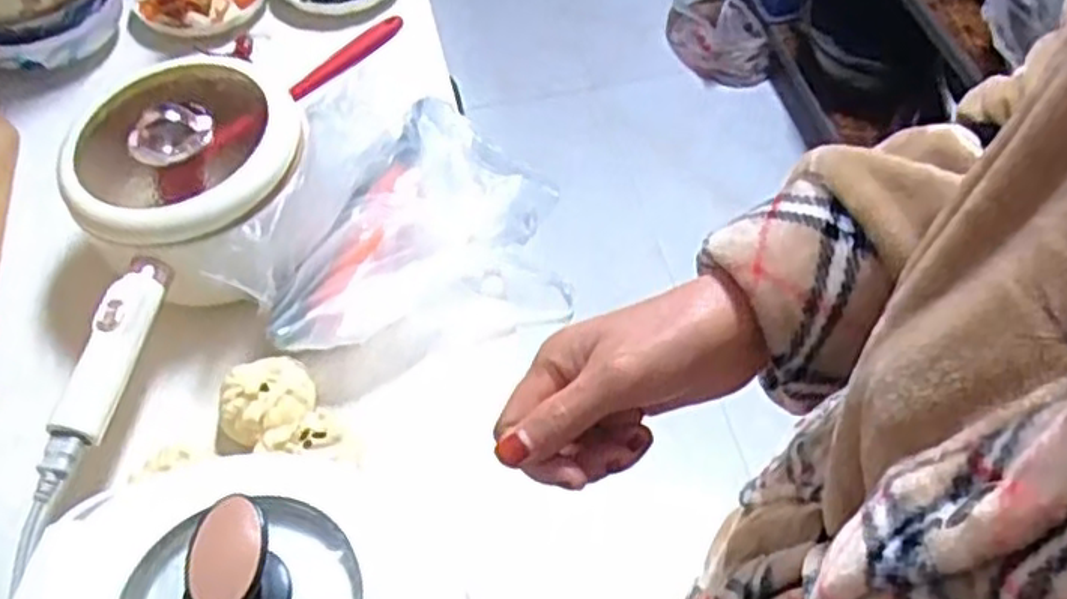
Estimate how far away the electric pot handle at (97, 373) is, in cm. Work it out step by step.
Opposite edges: (153, 263), (61, 479)
Physical span ≈ 19.9 cm
Span in the image = √((153 − 61)² + (479 − 263)²) = 235 px
Focal length ≈ 890 px
Depth = focal length × physical span / span in the image = 890 × 19.9 / 235 = 75.4 cm
